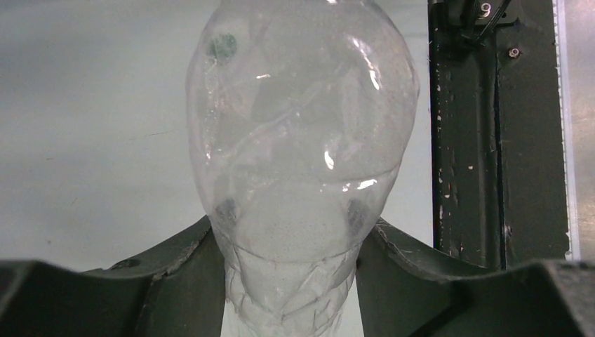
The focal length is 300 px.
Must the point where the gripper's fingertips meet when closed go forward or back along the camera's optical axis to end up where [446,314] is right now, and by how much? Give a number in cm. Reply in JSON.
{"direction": "back", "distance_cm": 9.5}

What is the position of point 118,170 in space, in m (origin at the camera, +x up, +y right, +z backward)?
(-0.002, -0.222, -0.368)

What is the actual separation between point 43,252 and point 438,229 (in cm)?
46.8

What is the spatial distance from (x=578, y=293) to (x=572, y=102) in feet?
1.245

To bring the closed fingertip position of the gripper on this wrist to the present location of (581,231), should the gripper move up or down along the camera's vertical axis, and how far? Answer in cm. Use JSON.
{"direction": "down", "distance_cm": 4.3}

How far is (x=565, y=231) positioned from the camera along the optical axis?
292mm

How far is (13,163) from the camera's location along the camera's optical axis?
38.9cm

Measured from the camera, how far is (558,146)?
0.301 meters

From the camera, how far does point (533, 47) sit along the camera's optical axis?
314 mm

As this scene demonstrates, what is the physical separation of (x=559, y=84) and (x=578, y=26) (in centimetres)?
6.6

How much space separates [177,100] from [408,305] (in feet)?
1.200

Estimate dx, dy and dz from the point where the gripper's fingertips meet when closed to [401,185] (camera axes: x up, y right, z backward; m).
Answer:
(0.000, 0.112, -0.173)

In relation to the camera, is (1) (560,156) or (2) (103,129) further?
(2) (103,129)

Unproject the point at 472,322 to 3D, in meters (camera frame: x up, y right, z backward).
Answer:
(-0.024, 0.027, -0.046)

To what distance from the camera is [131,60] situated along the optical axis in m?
0.380

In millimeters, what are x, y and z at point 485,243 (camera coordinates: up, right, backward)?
(-75, 188, -303)

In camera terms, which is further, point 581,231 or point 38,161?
point 38,161

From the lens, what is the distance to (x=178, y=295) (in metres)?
0.068

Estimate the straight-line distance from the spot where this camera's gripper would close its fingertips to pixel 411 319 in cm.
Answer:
9.1

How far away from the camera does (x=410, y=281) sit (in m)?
0.062

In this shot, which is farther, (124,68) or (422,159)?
(124,68)

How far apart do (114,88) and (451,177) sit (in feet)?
1.359

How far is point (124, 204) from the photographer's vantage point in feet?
1.187

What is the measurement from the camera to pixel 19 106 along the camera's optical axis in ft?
1.302

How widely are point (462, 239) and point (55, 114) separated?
20.11 inches
